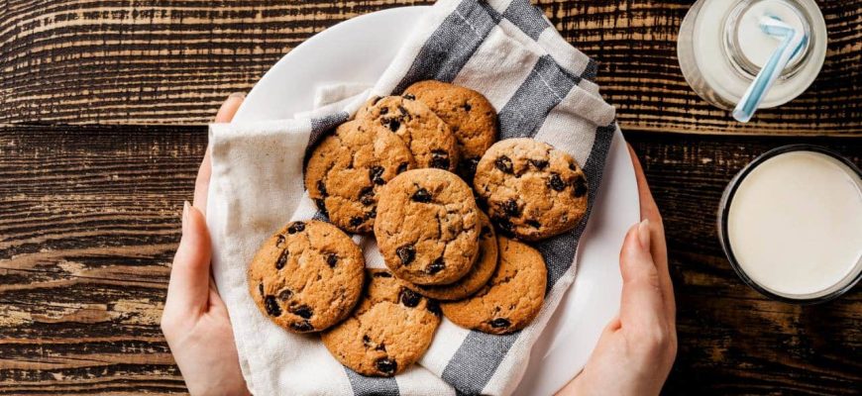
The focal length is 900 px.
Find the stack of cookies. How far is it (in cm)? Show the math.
Location: (418, 229)
Endpoints: (272, 318), (555, 148)
Size in pixels = √((555 − 272)² + (318 − 148)²) = 330 px
True size ≈ 18.9 cm
Distance from the camera = focal length × true size / size in pixels = 900 × 18.9 / 330 = 51.5 cm
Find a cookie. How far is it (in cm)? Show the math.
Location: (384, 328)
Endpoints: (340, 361), (427, 298)
Size in pixels = √((427 − 340)² + (361 − 298)²) = 107 px
True size ≈ 6.2 cm
Distance from the camera = focal length × true size / size in pixels = 900 × 6.2 / 107 = 52.1 cm
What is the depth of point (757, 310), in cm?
59.4
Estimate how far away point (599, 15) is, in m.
0.583
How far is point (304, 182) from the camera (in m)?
0.528
